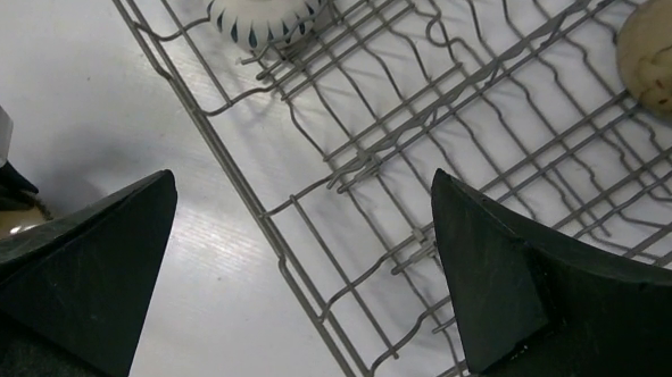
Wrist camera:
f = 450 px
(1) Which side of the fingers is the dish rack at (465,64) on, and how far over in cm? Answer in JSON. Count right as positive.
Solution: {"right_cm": 13.6}
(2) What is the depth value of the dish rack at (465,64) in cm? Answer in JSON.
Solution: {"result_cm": 39.7}
